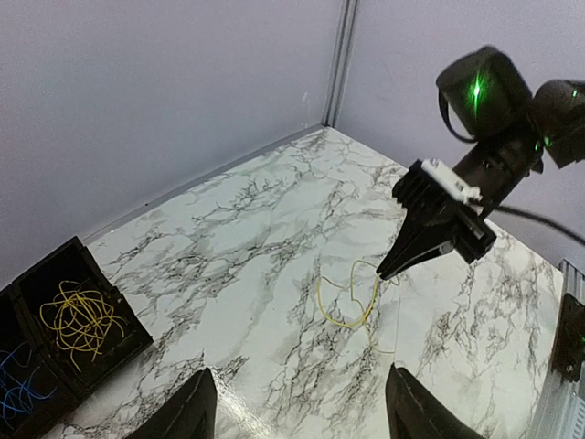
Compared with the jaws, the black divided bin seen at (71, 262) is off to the left.
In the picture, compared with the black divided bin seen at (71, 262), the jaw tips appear lower.
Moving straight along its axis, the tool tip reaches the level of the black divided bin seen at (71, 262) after 23cm.
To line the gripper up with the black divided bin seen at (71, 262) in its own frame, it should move 31cm left and 10cm down.
